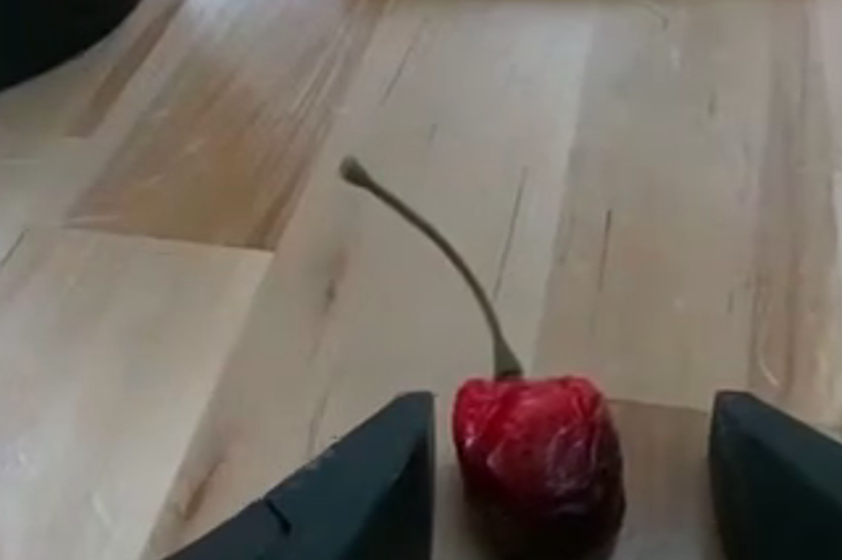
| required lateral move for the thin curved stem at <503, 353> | left |
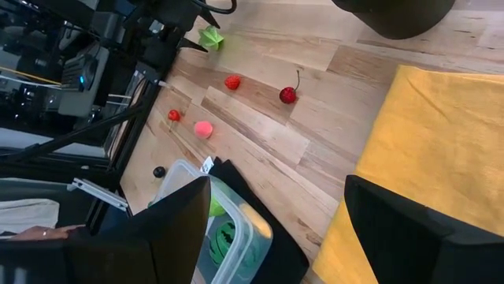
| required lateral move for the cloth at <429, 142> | right |
